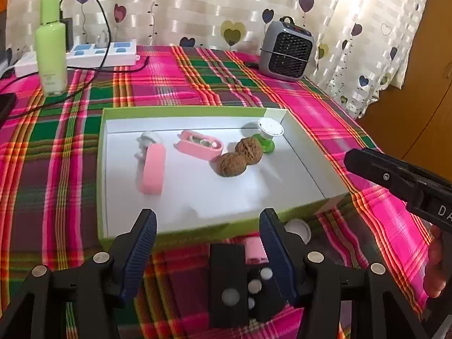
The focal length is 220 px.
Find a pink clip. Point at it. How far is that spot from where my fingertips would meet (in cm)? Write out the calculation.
Where the fingertips would meet: pixel (207, 215), depth ≈ 13.1 cm
Pink clip: pixel (202, 147), depth ≈ 23.2 cm
Ahead = object depth - fingertip depth = 23.2 - 13.1 = 10.1 cm
Right of the fingertips ≈ -0.5 cm
Down from the fingertips ≈ -4.5 cm
Distance = √(ahead² + right² + down²) = √(10.1² + (-0.5)² + (-4.5)²) = 11.1 cm
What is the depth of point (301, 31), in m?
0.40
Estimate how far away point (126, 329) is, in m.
0.11
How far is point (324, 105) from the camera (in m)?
0.44
